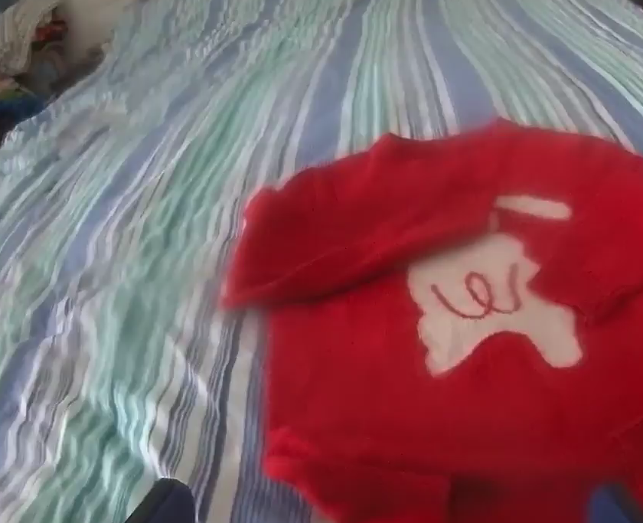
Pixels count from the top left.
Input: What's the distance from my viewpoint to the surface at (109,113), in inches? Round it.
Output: 39 in
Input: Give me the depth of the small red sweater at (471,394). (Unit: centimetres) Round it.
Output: 28 cm
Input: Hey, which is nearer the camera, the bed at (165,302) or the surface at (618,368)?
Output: the surface at (618,368)
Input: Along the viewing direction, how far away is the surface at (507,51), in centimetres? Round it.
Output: 72 cm
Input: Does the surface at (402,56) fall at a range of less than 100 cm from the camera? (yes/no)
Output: yes
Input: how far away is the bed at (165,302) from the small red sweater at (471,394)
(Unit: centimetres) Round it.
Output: 28 cm
